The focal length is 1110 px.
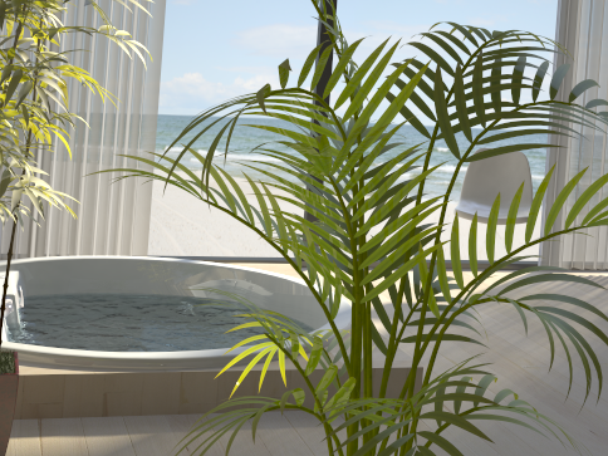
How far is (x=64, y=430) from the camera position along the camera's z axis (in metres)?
3.20

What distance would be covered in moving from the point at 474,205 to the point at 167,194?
10.7 m

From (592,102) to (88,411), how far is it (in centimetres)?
189

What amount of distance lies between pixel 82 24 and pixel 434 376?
2410 millimetres

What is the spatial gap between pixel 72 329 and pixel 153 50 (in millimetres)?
1609

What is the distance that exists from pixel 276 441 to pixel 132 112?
248 cm

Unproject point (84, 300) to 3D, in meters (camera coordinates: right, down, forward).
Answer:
(-0.88, 0.28, 4.64)

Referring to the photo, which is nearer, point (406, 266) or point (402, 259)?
point (406, 266)

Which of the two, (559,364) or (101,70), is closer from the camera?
(559,364)

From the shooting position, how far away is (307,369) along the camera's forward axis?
1.81 metres

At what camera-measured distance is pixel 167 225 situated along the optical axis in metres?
16.0

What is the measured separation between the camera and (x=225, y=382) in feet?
11.2

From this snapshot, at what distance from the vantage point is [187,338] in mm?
4156

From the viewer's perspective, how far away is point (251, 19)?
15.7 metres

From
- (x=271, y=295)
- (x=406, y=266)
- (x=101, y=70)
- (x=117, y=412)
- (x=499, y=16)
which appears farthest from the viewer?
(x=499, y=16)

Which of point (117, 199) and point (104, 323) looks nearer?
point (104, 323)

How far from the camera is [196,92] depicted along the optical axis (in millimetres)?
15733

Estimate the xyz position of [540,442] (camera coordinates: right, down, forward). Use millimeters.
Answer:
(691, 619, 3322)

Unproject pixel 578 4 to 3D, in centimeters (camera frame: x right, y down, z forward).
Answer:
(146, -118, 577)

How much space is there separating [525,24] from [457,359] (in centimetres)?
1252

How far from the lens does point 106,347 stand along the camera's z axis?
13.0 ft

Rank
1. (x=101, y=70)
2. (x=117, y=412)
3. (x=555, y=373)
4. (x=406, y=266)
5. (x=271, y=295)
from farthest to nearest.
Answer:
(x=101, y=70)
(x=271, y=295)
(x=555, y=373)
(x=117, y=412)
(x=406, y=266)

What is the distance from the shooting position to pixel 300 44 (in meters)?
15.9
